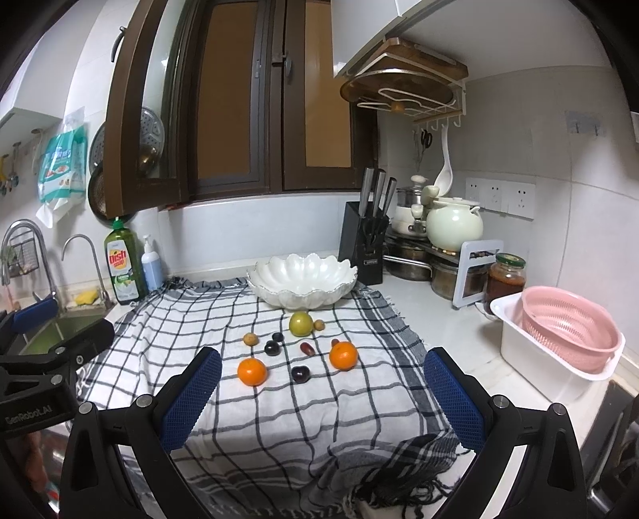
**I'd like to know the distance between point (430, 456) and point (354, 136).
A: 1691 millimetres B: 273 millimetres C: 501 millimetres D: 920 millimetres**
D

**What's the distance from my viewpoint to point (157, 124)?
A: 256 millimetres B: 500 millimetres**
B

**Looking at this photo, what's the depth of point (467, 114)?
A: 553 millimetres B: 394 millimetres**
A

**So how far is point (145, 334) from point (348, 177)?
A: 798 millimetres B: 173 millimetres C: 371 millimetres**
A

**depth of point (430, 456)
A: 204 millimetres B: 327 millimetres**
A

**Work out how far point (145, 334) is from the camera's viewpoint.
A: 433 millimetres B: 883 millimetres C: 104 millimetres D: 212 millimetres**
A

